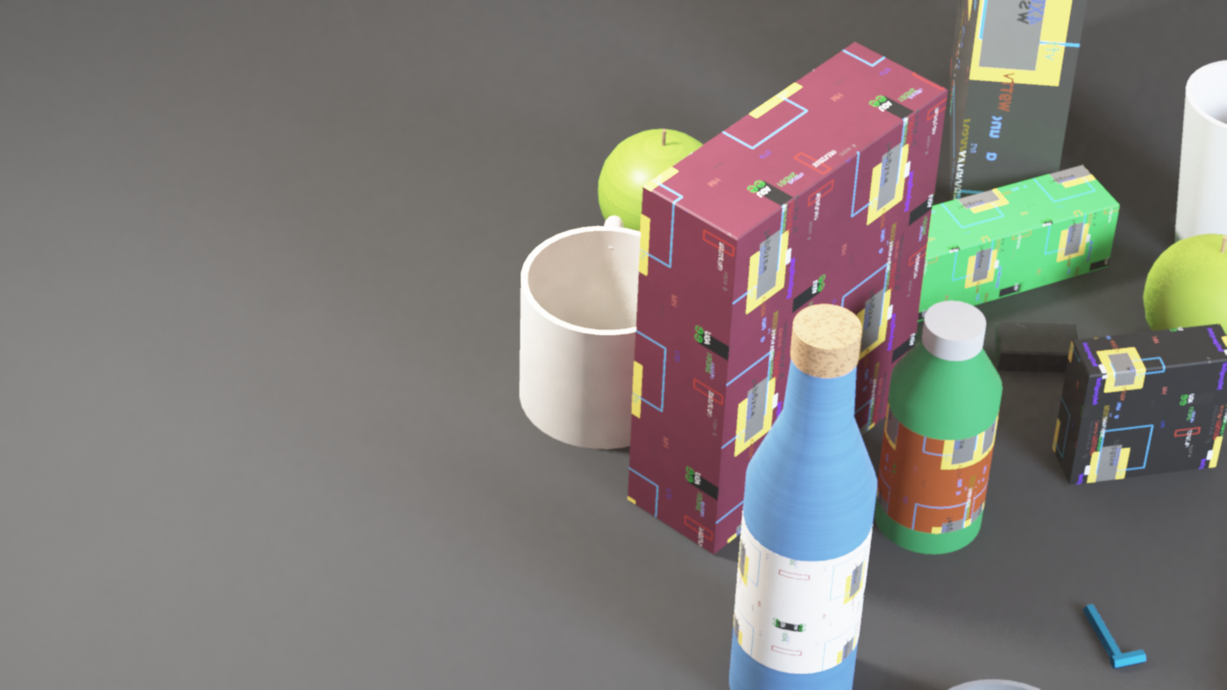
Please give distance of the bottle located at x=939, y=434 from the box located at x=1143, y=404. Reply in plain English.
Approximately 0.4 ft.

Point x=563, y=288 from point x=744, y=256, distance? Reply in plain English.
roughly 0.8 ft

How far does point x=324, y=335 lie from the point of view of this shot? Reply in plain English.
Its depth is about 5.4 ft.

